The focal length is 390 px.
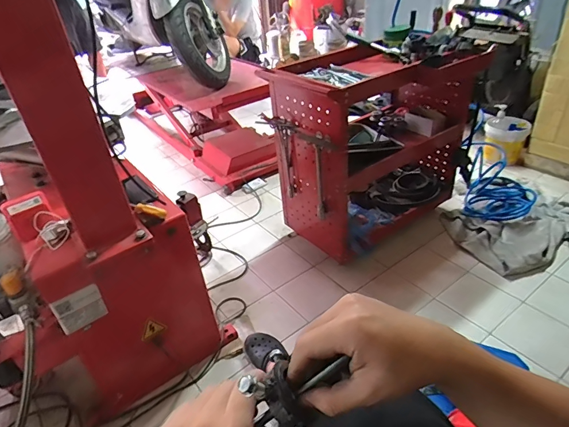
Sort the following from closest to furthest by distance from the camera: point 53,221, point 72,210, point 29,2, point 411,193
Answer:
point 29,2 < point 72,210 < point 53,221 < point 411,193

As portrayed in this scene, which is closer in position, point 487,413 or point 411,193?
point 487,413

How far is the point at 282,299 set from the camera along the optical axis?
1451mm

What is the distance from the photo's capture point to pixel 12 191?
1.231 m

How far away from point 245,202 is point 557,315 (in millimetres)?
1410

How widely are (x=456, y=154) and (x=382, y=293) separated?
0.746m

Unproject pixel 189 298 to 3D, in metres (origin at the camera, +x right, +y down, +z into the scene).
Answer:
(-0.281, 0.253, 1.156)

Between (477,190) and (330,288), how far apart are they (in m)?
1.004

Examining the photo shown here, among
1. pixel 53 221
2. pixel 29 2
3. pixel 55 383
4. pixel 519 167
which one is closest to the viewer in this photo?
pixel 29 2

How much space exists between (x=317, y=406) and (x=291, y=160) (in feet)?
4.117

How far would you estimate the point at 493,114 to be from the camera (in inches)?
93.30

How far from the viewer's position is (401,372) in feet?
0.890

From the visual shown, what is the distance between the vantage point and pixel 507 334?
4.179 feet

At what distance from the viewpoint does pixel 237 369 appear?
1231 mm

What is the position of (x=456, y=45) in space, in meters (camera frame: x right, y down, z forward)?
(0.589, -0.576, 1.357)

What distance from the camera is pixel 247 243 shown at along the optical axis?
1763 millimetres

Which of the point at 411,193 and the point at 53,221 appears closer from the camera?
the point at 53,221

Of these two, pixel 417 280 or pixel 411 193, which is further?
pixel 411 193

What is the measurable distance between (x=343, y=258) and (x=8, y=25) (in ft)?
3.919

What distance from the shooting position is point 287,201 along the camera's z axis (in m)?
1.619

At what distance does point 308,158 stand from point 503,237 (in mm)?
936

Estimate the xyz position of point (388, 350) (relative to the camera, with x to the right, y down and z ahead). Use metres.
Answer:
(0.072, 0.094, 0.269)

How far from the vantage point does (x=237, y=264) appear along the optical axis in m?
1.671
